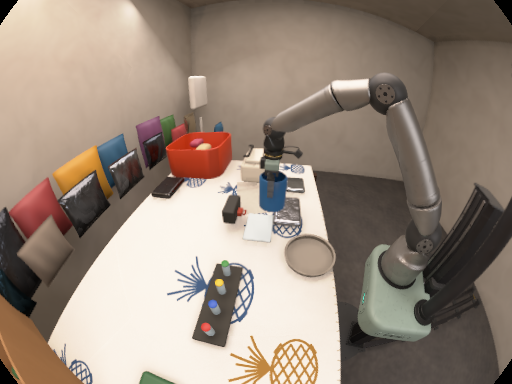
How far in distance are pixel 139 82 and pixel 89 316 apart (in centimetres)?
195.3

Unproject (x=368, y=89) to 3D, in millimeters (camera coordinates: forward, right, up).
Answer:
(296, 238, 217)

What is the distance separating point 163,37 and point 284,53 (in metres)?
1.63

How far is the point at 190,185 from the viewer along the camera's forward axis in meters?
1.20

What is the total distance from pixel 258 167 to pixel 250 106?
1.84 m

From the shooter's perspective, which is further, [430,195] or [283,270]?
[283,270]

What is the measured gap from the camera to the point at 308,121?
1.506ft

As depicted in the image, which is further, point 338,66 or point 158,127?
point 338,66

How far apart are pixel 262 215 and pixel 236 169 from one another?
567 millimetres

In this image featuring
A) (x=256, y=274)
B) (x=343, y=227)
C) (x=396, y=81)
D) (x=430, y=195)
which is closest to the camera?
(x=396, y=81)

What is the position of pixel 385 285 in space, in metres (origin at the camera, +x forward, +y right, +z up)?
(0.401, 0.384, -0.277)

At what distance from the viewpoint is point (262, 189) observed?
2.193 ft

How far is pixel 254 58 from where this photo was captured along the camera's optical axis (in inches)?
84.94

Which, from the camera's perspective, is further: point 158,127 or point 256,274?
point 158,127

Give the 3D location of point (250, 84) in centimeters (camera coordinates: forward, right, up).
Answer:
(239.1, -8.1, 158.0)

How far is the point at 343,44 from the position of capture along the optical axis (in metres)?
1.81

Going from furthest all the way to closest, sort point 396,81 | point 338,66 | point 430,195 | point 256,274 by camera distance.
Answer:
point 338,66, point 256,274, point 430,195, point 396,81

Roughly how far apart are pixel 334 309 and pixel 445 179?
2903mm

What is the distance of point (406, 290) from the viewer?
1.210 ft

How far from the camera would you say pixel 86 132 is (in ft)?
3.03

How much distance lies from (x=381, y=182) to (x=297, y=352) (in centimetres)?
319.8

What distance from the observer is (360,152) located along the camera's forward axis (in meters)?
2.70

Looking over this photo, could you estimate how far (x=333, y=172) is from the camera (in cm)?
297.8
